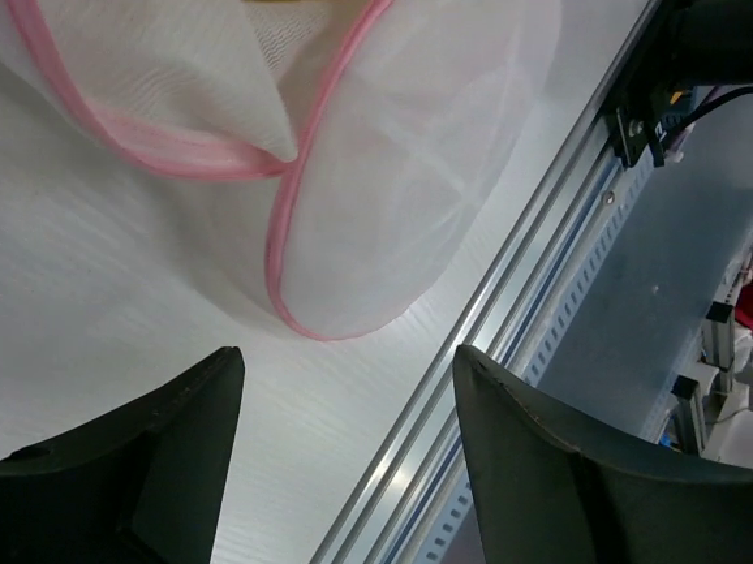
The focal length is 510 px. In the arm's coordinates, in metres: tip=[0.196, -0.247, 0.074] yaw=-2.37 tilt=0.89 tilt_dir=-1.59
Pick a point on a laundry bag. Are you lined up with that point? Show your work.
Laundry bag: at (371, 111)
Going straight down, the gripper lands at: (236, 309)
Error right in the picture ~ 0.015 m
Error up in the picture ~ 0.070 m
Picture right, in the arm's axes = (cos(yaw), sin(yaw)) = (cos(-2.37), sin(-2.37)) = (-0.717, -0.697)
Picture up, in the arm's axes = (-sin(yaw), cos(yaw)) = (0.697, -0.717)
Move = error right * picture right + error up * picture up = 0.015 * (-0.717, -0.697) + 0.070 * (0.697, -0.717) = (0.038, -0.061) m
Goal = tip + move = (0.196, -0.247) + (0.038, -0.061) = (0.234, -0.308) m
Distance to move = sqrt(0.038**2 + (-0.061)**2) = 0.072 m
Lined up (within 0.02 m)? 0.072 >= 0.02, so no
